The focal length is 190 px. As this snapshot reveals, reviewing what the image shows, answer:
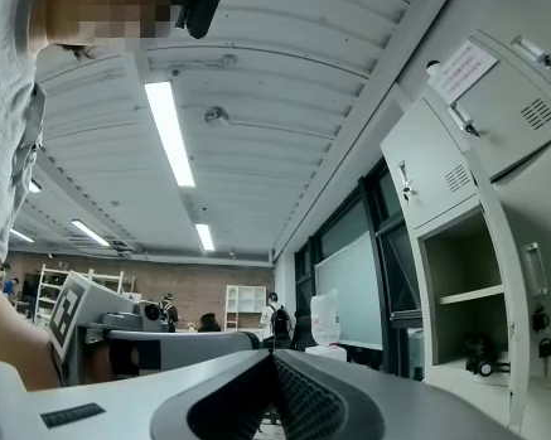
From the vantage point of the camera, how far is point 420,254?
0.516 m

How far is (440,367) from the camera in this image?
1.108 ft

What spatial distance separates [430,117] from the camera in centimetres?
49.7

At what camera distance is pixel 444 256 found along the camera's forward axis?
53.2 centimetres

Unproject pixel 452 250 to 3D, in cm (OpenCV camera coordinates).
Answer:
(65.9, 8.6, 55.3)

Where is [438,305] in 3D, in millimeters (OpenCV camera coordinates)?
(512, 247, 444)

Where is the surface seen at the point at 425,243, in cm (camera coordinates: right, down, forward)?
(49.8, 6.2, 53.4)

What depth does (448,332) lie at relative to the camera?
41.3 cm

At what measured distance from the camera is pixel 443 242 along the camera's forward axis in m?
0.547

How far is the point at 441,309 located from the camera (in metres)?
0.441

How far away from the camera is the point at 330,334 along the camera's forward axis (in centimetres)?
146.4

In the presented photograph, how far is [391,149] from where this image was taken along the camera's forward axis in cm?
70.8
